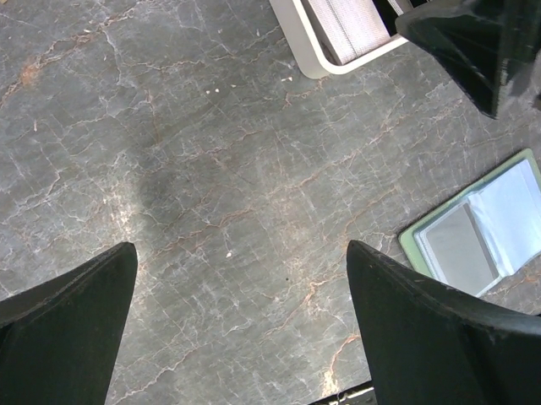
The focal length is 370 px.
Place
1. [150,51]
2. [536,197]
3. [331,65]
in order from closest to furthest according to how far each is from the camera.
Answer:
[331,65] < [150,51] < [536,197]

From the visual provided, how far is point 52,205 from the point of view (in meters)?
0.26

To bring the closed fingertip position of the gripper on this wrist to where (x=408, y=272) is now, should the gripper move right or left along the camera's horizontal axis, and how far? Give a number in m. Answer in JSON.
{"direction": "right", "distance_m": 0.053}

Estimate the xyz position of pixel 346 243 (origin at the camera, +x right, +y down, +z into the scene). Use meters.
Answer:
(0.066, 0.036, 0.328)

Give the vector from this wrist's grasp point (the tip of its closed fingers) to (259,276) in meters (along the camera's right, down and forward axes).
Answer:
(0.002, 0.044, 0.162)

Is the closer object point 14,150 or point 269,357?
point 14,150

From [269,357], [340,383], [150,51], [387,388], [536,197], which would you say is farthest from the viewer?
[536,197]

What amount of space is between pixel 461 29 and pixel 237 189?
18.2 cm

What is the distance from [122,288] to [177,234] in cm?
16.4

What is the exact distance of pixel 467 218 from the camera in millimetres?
349

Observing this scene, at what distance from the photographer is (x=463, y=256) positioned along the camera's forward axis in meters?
0.35

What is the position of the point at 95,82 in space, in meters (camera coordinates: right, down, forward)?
(-0.129, -0.089, 0.260)

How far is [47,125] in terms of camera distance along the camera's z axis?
0.834ft

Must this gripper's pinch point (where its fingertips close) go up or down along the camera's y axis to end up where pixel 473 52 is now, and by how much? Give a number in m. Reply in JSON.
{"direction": "up", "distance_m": 0.090}

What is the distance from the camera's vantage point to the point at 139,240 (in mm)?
281

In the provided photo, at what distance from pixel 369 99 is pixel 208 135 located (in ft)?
0.47

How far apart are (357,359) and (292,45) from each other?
0.28m

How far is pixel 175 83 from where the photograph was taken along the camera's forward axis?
0.28 meters

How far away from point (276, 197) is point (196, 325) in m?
0.13

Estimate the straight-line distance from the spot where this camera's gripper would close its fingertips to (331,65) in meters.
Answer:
0.15

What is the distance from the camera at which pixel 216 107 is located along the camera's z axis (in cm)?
28.5

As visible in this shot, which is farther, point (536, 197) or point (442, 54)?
point (536, 197)

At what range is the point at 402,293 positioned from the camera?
99mm

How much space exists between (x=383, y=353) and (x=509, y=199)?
1.026 ft

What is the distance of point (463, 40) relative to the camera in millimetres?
179

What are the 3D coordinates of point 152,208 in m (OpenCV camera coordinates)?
(-0.093, 0.005, 0.281)

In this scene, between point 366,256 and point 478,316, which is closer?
point 478,316
